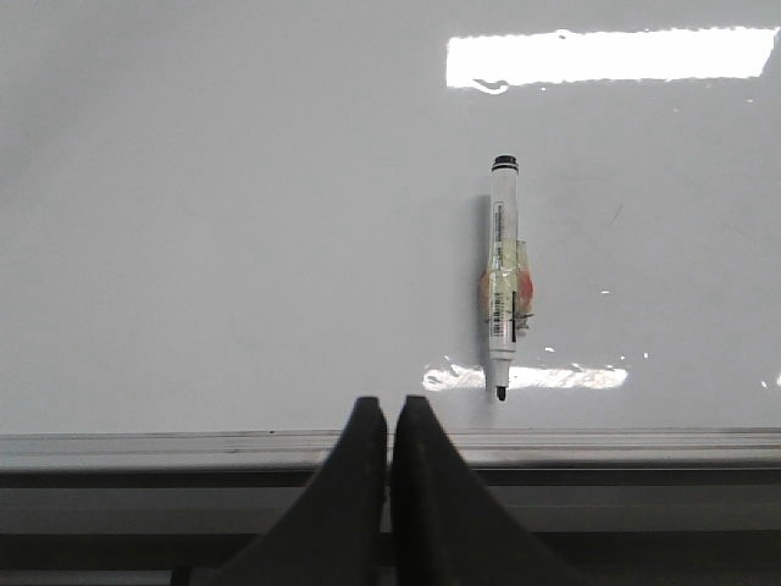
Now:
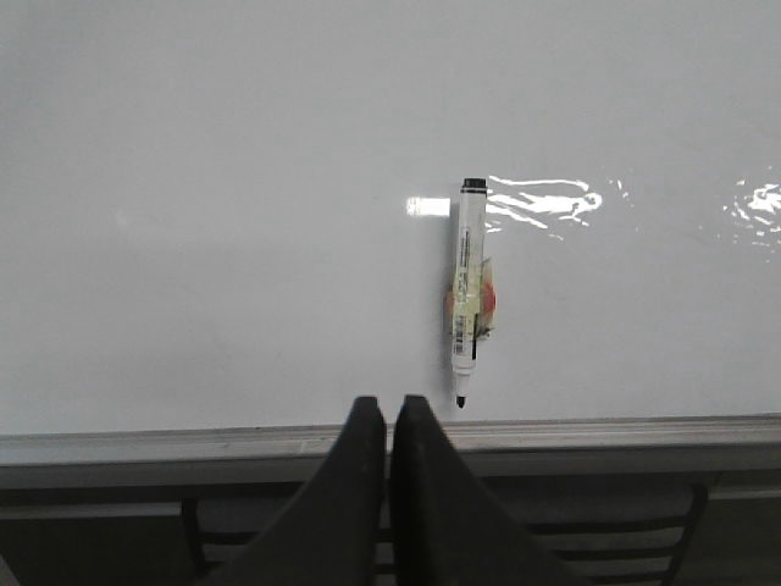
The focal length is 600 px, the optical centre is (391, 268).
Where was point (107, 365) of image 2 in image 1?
[115, 355]
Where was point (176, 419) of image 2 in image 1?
[182, 418]
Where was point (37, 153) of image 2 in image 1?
[78, 146]
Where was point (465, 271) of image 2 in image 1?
[500, 246]
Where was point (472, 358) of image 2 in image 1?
[512, 340]
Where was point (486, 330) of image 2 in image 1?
[524, 316]
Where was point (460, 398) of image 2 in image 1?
[500, 389]
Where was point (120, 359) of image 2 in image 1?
[129, 349]
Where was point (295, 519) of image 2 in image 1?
on the gripper
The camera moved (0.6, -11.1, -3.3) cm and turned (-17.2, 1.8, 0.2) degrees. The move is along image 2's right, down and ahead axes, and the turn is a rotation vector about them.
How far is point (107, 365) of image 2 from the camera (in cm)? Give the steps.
Same point in image 1: (115, 355)
Lens distortion: small
With the camera's turn undone = (115, 355) rotated by (17.2, -1.8, -0.2) degrees = (91, 174)
Parallax in y = 174 - 365 = -191 px
Pixels from centre = 174 - 268 = -94 px
Depth = (focal length × move down - pixels from centre × move ahead) / parallax = (600 × (-11.1) - (-94) × (-3.3)) / (-191) = (-6660 - 310.2) / (-191) = -6970.2 / (-191) = 36.5 cm
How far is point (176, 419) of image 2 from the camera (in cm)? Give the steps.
Same point in image 1: (182, 418)
Lens distortion: small
With the camera's turn undone = (182, 418) rotated by (17.2, -1.8, -0.2) degrees = (167, 236)
Parallax in y = 236 - 419 = -183 px
Pixels from centre = 236 - 268 = -32 px
Depth = (focal length × move down - pixels from centre × move ahead) / parallax = (600 × (-11.1) - (-32) × (-3.3)) / (-183) = (-6660 - 105.6) / (-183) = -6765.6 / (-183) = 37.0 cm
